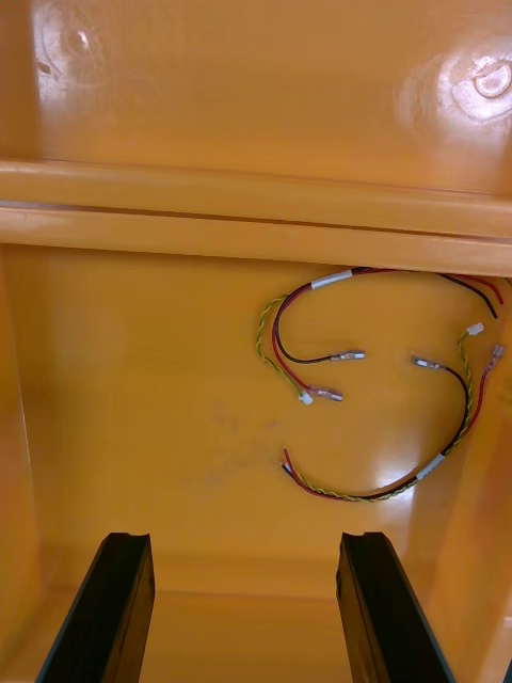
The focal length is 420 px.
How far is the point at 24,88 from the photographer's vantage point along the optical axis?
0.210m

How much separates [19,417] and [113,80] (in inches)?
8.12

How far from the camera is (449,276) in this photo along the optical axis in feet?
0.803

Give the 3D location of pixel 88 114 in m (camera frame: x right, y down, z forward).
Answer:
(-0.082, -0.116, 0.214)

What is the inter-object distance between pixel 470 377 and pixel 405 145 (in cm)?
14.6

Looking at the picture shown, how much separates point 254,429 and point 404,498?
4.78 inches

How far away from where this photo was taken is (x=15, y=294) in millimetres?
246

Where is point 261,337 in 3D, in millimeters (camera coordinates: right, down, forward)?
(9, -2, 255)

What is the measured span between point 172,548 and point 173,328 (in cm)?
17.0

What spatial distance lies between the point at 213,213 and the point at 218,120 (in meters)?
0.077

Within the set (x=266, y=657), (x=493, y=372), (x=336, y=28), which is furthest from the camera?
(x=266, y=657)

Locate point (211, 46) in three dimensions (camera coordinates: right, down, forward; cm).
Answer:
(-1.7, -14.5, 20.5)

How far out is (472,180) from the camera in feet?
0.748

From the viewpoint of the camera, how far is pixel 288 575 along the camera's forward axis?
319mm

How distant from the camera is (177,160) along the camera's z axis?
0.222m

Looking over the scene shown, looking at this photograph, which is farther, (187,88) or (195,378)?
(195,378)

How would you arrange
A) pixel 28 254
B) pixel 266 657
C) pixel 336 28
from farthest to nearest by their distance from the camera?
pixel 266 657, pixel 28 254, pixel 336 28

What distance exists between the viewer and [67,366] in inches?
10.27

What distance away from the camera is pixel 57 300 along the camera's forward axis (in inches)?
9.73

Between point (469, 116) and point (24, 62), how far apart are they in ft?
0.750

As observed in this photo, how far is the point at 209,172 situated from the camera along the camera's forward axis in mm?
222

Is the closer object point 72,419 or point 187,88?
point 187,88
